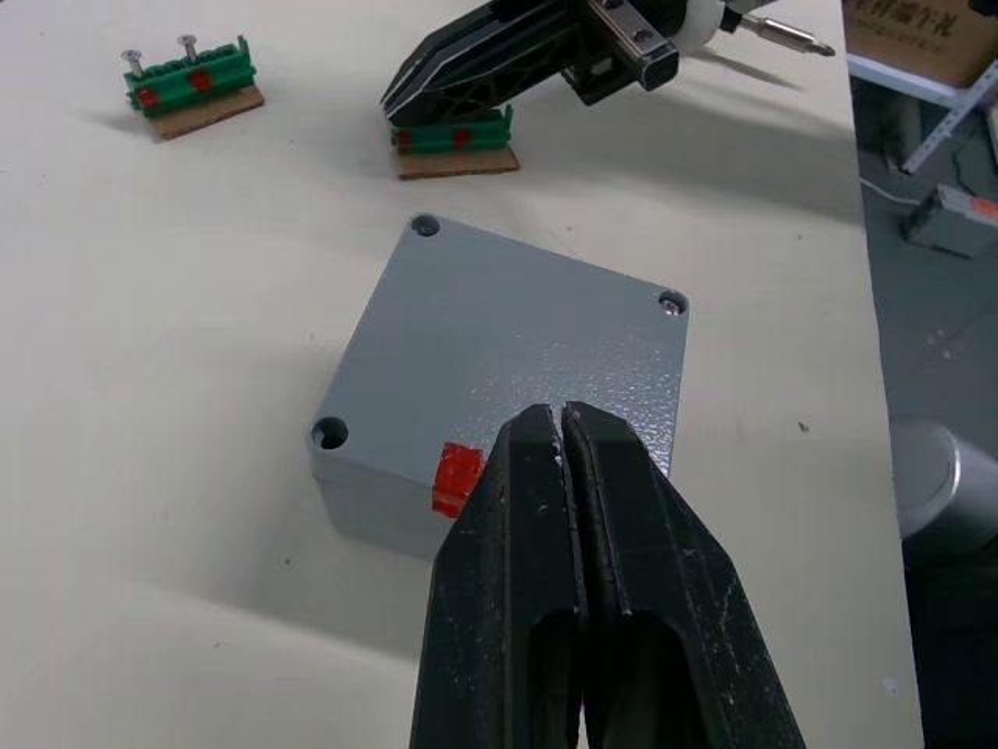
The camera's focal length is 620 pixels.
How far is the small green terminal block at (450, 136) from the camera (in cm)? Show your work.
Actual span ≈ 4.6 cm
Edges: (396, 147), (510, 125)
Span in the image = √((510 − 396)² + (147 − 125)²) = 116 px
Depth = focal length × actual span / span in the image = 620 × 4.6 / 116 = 24.6 cm
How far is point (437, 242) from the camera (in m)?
0.157
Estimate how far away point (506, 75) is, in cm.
21.6
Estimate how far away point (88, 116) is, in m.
0.241
